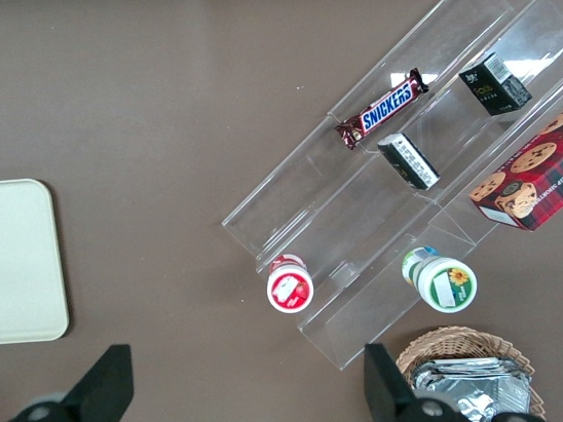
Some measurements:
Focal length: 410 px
Work out how far the point at (440, 103) is from the camera's viewpoint.
=> 59.4 cm.
What's the length of the vector from the point at (387, 193) to the point at (218, 266)?
=> 28.4 cm.
Camera-to-point at (387, 193) range?
=> 62.0 cm.
So how far away from us is the point at (284, 227) in this picture?
=> 62.4 cm.
Please report the distance between the lens and the point at (218, 266).
=> 63.6 cm.
Give the depth of the point at (306, 18) relative to the camera.
=> 59.3 cm.
distance the point at (392, 321) and the point at (440, 103)
=> 32.3 cm.
Give me the depth of the point at (392, 321).
=> 58.9 cm.
